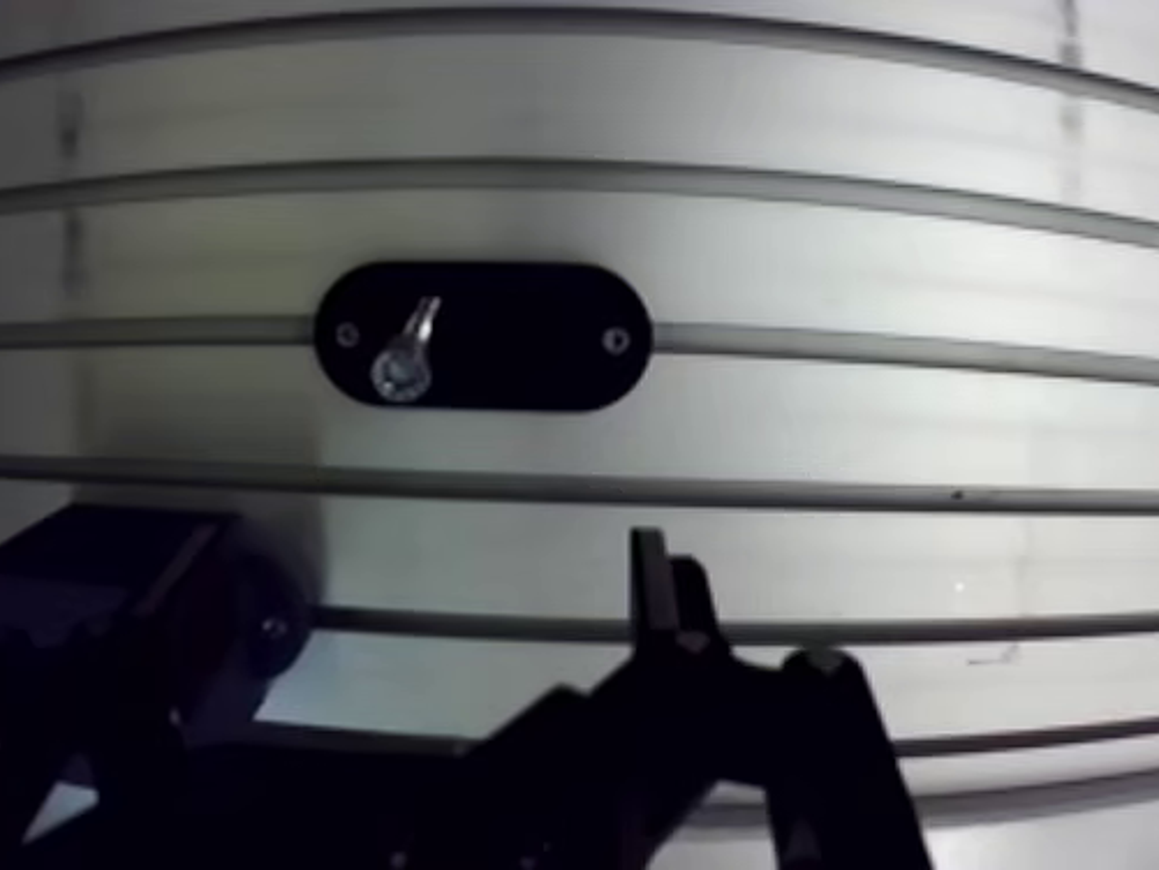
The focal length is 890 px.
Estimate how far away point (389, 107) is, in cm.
25.8
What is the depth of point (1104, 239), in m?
0.267
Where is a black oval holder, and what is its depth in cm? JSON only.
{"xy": [542, 327], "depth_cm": 26.6}
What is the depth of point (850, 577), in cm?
29.5
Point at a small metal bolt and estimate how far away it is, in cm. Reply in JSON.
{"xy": [618, 338], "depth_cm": 26.7}
